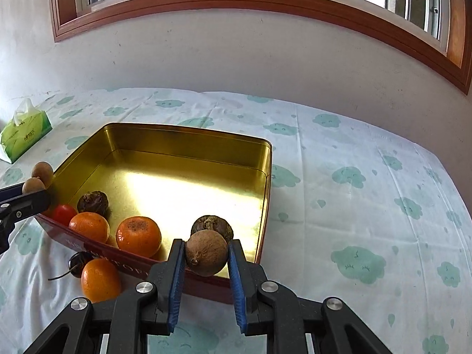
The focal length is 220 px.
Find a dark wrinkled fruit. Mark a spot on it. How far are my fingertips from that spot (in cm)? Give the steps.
Where the fingertips would meet: at (207, 250), depth ≈ 12.9 cm
Dark wrinkled fruit: at (208, 222), depth ≈ 19.1 cm
Ahead = object depth - fingertip depth = 19.1 - 12.9 = 6.2 cm
Right of the fingertips ≈ 0.1 cm
Down from the fingertips ≈ -0.8 cm
Distance = √(ahead² + right² + down²) = √(6.2² + 0.1² + (-0.8)²) = 6.3 cm
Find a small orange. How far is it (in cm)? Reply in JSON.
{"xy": [139, 236], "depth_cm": 17.6}
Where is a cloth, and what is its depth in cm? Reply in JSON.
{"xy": [371, 224], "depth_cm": 21.1}
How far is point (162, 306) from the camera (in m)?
0.068
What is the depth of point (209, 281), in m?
0.137
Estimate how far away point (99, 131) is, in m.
0.276
